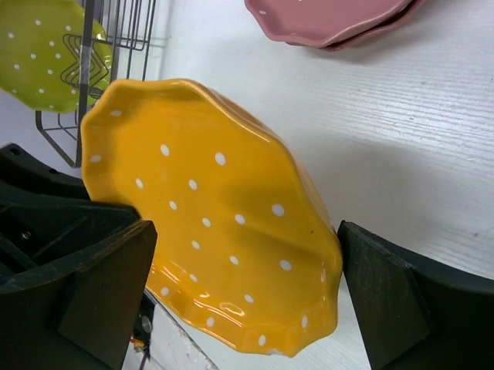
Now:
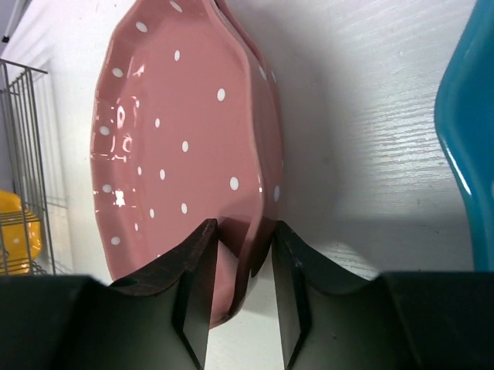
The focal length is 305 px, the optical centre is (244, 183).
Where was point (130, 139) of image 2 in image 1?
out of view
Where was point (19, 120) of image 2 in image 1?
out of view
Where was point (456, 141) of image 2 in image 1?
out of view
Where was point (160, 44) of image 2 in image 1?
out of view
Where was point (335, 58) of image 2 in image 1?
out of view
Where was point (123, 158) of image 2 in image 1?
out of view
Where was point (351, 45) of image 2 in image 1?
out of view
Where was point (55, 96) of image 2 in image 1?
out of view
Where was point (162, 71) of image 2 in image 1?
out of view
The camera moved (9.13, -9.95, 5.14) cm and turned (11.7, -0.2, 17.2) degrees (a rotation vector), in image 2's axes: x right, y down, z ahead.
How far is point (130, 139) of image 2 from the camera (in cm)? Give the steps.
Same point in image 1: out of view, so can't triangulate
Depth ≈ 24.0 cm
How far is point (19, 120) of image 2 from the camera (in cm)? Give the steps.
Same point in image 1: out of view, so can't triangulate
Depth ≈ 53.6 cm
